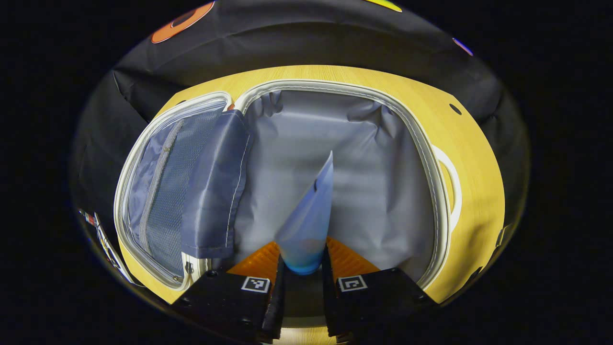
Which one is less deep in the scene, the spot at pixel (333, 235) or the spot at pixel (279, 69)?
spot at pixel (333, 235)
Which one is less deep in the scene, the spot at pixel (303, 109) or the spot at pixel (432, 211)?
spot at pixel (432, 211)
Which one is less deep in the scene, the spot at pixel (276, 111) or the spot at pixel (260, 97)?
spot at pixel (260, 97)
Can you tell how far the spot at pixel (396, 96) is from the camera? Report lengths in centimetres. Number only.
26.5
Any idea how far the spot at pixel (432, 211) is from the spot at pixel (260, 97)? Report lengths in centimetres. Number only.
25.0
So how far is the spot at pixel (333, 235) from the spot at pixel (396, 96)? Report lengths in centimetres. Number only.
35.8
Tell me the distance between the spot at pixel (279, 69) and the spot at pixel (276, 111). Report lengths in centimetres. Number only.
24.5
